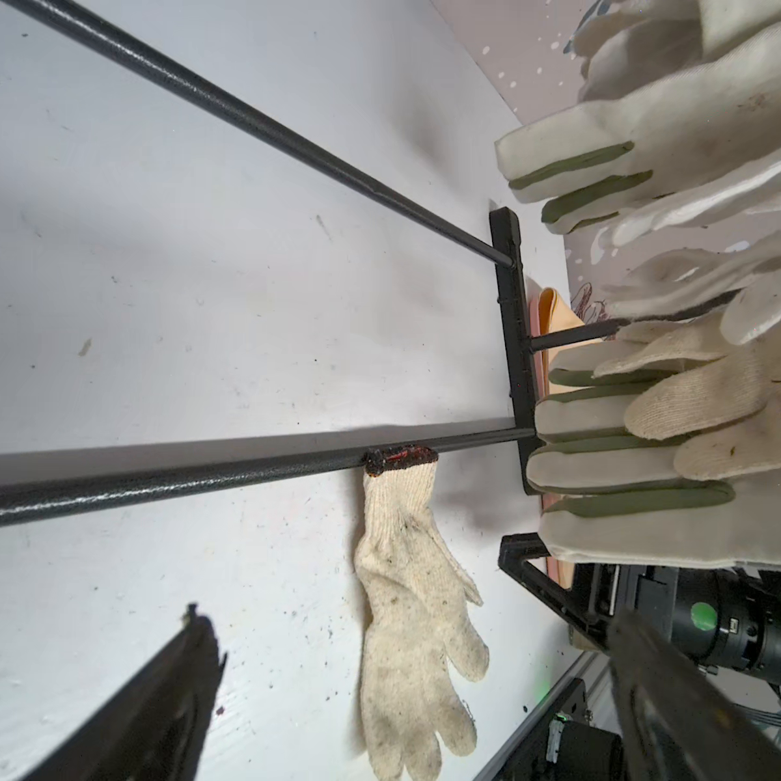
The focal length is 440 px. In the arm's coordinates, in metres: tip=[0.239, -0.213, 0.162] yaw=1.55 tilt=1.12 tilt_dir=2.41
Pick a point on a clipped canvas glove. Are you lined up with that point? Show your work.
Clipped canvas glove: pixel (419, 589)
Where the gripper would land, going straight down: (122, 577)
Offset right in the picture ≈ 0.198 m
Offset up in the picture ≈ -0.026 m
Picture right, in the arm's axes = (cos(yaw), sin(yaw)) = (cos(1.55), sin(1.55)) = (0.021, 1.000)
Picture up, in the arm's axes = (-sin(yaw), cos(yaw)) = (-1.000, 0.021)
Move = offset right · picture right + offset up · picture up = 0.198 · (0.021, 1.000) + (-0.026) · (-1.000, 0.021) = (0.030, 0.197) m
Goal = tip + move = (0.239, -0.213) + (0.030, 0.197) = (0.269, -0.016) m
Distance to move = √(0.030² + 0.197²) = 0.199 m
Lined up (within 0.02 m)? 0.199 ≥ 0.02, so no
